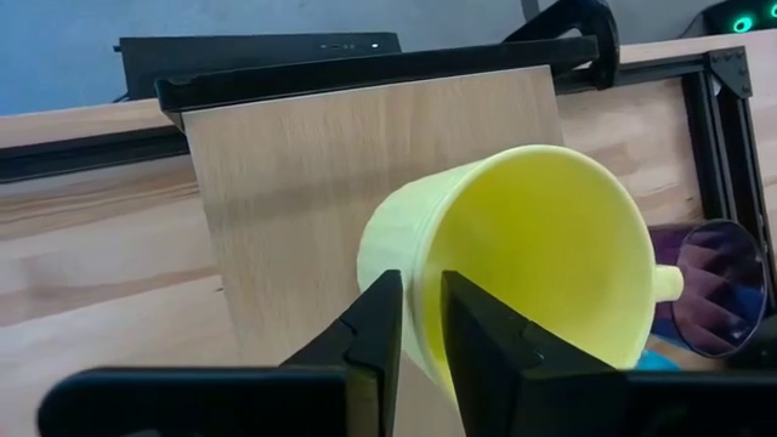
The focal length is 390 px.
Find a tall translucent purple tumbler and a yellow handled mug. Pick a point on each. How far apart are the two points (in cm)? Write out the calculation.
Tall translucent purple tumbler: at (710, 321), depth ≈ 26.9 cm
Yellow handled mug: at (522, 219), depth ≈ 15.5 cm
Offset across the image ≈ 18.3 cm
Depth offset = 26.9 - 15.5 = 11.4 cm
Straight-line distance = sqrt(offset across the image^2 + depth offset^2) = sqrt(18.3^2 + 11.4^2) = 21.6 cm
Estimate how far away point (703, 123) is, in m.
0.448
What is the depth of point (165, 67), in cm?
61.2
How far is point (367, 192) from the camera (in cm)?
19.5
